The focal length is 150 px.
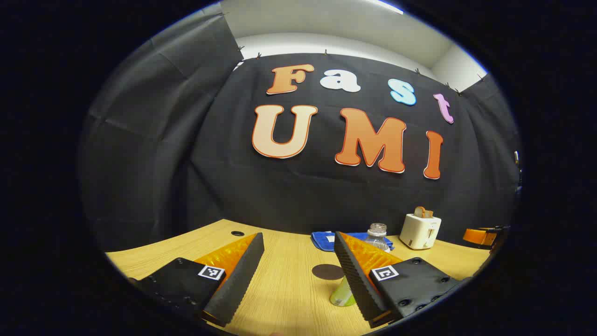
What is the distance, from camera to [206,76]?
0.571 meters

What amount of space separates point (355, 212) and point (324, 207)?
150mm

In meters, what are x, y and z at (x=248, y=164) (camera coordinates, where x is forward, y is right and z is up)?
(0.673, -0.233, 0.034)

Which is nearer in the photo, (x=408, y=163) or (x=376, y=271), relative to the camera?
(x=376, y=271)

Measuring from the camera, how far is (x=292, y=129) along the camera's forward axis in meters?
0.692

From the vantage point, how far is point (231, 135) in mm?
687

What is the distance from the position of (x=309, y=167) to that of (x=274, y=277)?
1.676ft

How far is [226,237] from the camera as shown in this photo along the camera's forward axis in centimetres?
46.6

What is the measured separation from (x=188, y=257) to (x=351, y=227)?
669 mm

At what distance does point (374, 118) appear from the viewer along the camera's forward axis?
2.133 feet

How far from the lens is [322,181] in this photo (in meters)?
0.653

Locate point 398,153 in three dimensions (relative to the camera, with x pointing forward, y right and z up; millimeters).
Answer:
(609, 493, 97)

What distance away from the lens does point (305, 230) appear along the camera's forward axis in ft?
2.117

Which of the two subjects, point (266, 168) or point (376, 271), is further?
point (266, 168)

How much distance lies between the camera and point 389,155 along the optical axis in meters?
0.618

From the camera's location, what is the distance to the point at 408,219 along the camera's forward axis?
518 mm

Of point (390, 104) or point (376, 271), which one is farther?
point (390, 104)

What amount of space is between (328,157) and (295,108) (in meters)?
0.328

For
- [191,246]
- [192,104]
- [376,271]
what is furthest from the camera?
[192,104]

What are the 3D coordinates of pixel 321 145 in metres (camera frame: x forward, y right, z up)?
(0.664, 0.107, 0.129)

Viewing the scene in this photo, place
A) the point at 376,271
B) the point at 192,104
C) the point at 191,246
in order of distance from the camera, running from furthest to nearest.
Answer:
the point at 192,104
the point at 191,246
the point at 376,271

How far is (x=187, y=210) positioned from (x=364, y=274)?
87.2 cm

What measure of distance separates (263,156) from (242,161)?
10.7 cm
